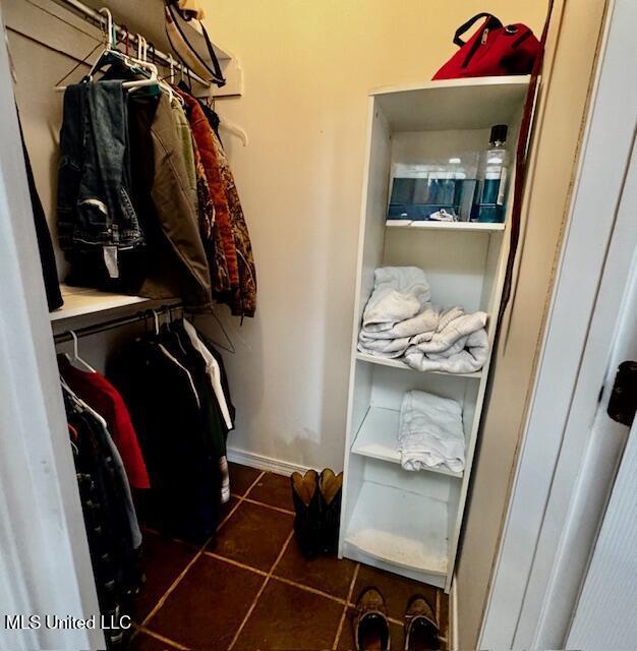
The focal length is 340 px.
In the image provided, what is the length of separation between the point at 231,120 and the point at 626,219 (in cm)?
142

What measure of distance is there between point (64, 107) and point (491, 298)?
1.34 m

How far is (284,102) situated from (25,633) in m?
1.61

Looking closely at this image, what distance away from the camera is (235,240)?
124cm

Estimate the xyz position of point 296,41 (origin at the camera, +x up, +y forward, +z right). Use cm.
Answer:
(106, 126, -8)

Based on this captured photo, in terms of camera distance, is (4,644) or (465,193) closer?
(4,644)

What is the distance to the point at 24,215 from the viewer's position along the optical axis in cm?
41

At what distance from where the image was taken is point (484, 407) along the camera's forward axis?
1044 millimetres

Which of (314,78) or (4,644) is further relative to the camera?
(314,78)

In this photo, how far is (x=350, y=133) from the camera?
50.4 inches

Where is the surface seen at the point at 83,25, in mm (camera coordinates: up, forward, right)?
(952, 1069, -745)

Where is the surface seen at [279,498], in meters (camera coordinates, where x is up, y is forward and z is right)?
(-0.82, 1.59, -0.18)

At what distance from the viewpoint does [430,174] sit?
1.04m

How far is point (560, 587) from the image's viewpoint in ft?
1.98

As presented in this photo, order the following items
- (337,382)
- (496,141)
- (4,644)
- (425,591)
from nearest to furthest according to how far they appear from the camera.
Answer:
(4,644), (496,141), (425,591), (337,382)

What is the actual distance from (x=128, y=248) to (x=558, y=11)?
3.79 feet

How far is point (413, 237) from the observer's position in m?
1.28

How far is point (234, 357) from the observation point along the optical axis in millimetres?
1678

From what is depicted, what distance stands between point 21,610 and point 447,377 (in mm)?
1301

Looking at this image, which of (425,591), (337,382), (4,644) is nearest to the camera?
(4,644)

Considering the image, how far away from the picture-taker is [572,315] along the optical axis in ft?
1.71

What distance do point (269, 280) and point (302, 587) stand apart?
118cm

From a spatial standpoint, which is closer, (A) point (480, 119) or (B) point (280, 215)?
(A) point (480, 119)
